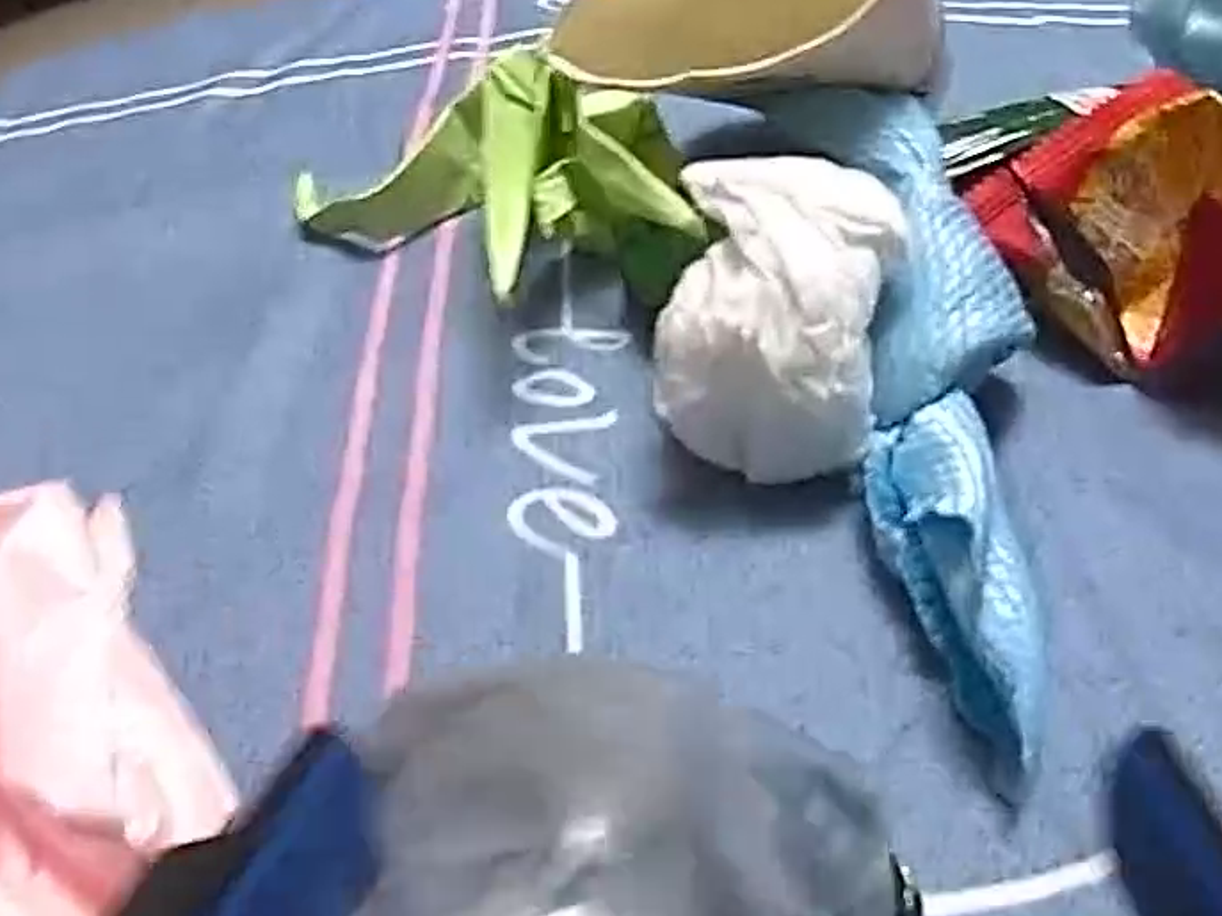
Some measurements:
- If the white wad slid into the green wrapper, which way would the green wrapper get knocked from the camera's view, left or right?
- left
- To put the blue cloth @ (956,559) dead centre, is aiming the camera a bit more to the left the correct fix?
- no
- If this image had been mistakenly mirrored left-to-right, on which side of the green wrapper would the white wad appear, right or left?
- left
